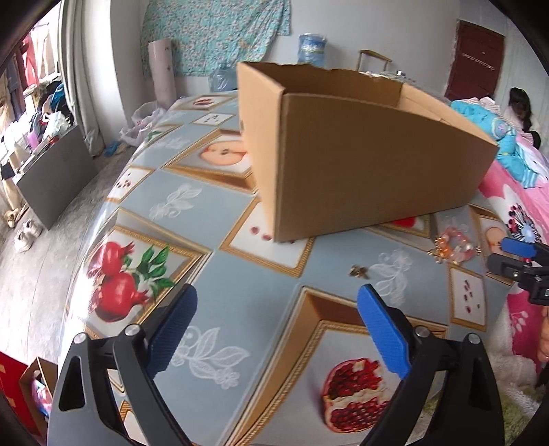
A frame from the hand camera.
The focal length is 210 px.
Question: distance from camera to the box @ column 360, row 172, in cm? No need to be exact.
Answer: I'd estimate 13 cm.

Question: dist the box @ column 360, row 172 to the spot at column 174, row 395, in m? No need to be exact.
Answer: Around 0.19 m.

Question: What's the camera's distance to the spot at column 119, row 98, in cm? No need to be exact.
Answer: It's roughly 101 cm from the lens.

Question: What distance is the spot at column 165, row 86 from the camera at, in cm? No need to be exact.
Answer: Close to 132 cm.

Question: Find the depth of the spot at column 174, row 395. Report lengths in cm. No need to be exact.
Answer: Close to 9 cm.

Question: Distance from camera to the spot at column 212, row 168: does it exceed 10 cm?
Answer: yes

